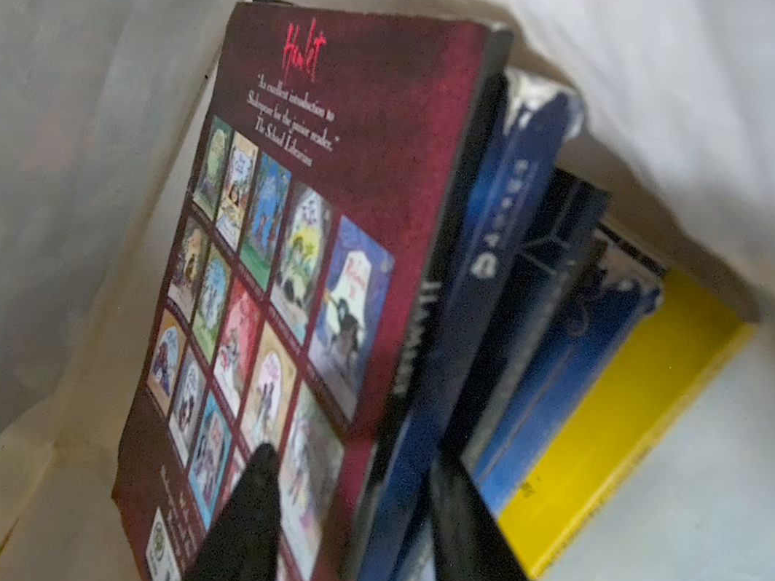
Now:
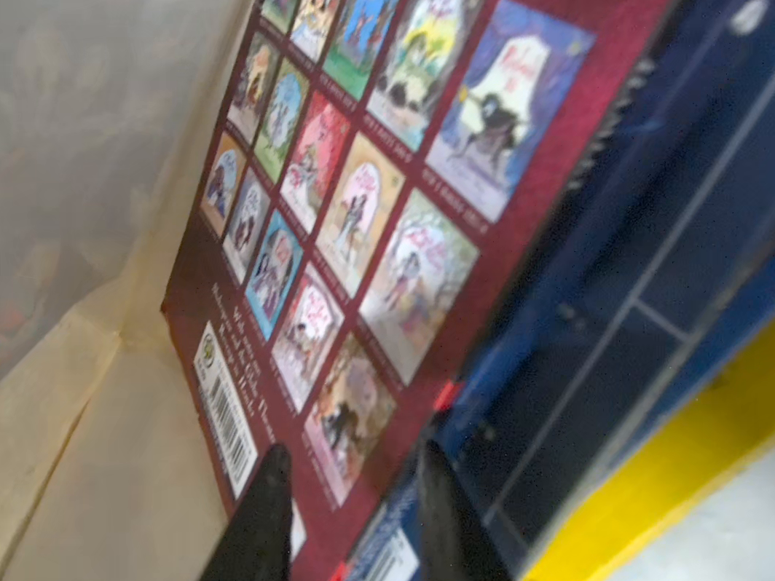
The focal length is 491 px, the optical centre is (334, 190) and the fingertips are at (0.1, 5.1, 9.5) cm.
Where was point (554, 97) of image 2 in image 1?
[376, 308]
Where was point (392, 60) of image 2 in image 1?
[284, 257]
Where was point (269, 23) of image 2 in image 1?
[200, 209]
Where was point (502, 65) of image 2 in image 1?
[346, 274]
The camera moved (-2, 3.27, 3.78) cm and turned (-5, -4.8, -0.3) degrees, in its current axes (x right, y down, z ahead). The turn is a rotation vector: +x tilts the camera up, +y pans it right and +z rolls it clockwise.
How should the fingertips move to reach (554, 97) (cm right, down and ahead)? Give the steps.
In image 1: (376, 308)
Lens distortion: small, but non-square pixels can throw off triangulation
Depth by eye ≈ 7.9 cm
Right of the camera = (x - centre x) · depth / focal length = (554 - 334) · 7.9 / 491 = 3.5 cm
Down from the camera = (y - centre y) · depth / focal length = (97 - 190) · 7.9 / 491 = -1.5 cm
From the fingertips = (right, down, depth) - fingertips = (3.5, -1.5, 7.9) - (0.1, 5.1, 9.5) = (3.4, -6.6, -1.6) cm
Between the fingers? no
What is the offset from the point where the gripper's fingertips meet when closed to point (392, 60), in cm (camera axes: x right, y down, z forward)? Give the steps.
In image 1: (284, 257)
Lens distortion: small, but non-square pixels can throw off triangulation
Depth by eye ≈ 11.1 cm
Right of the camera = (x - centre x) · depth / focal length = (392 - 334) · 11.1 / 491 = 1.3 cm
Down from the camera = (y - centre y) · depth / focal length = (60 - 190) · 11.1 / 491 = -2.9 cm
From the fingertips = (right, down, depth) - fingertips = (1.3, -2.9, 11.1) - (0.1, 5.1, 9.5) = (1.2, -8.0, 1.6) cm
Between the fingers? no
